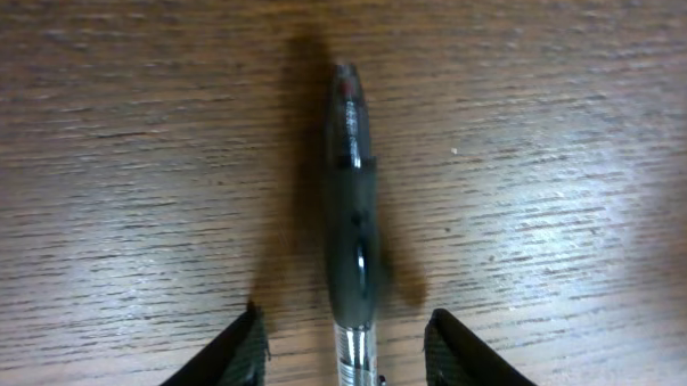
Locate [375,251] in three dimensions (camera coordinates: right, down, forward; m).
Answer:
(0.007, 0.013, 0.080)

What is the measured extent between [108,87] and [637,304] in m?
0.14

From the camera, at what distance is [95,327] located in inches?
3.71

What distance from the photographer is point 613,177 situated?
0.08 metres

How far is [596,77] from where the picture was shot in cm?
7.2

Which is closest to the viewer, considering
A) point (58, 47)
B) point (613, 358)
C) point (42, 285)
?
point (58, 47)

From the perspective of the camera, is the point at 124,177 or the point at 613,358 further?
the point at 613,358

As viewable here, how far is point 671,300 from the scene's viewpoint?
0.342 ft

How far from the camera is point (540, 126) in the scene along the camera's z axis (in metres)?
0.08

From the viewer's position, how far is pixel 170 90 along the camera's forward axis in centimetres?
6.8

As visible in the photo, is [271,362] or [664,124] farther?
[271,362]

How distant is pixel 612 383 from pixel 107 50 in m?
0.17

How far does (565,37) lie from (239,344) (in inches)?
3.37

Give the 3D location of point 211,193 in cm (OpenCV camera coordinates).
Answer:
(-2.8, 0.0, 7.8)

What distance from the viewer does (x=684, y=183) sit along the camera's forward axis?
0.09 m

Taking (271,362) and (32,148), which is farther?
(271,362)

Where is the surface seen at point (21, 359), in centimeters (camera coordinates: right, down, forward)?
(-8.5, 4.4, 9.8)

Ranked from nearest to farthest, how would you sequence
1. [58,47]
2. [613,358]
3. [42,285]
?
[58,47]
[42,285]
[613,358]

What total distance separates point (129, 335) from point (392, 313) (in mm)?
69

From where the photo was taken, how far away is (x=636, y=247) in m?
0.09

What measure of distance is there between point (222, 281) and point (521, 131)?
76 millimetres

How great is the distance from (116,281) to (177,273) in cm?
1.5

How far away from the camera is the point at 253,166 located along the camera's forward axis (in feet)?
0.25
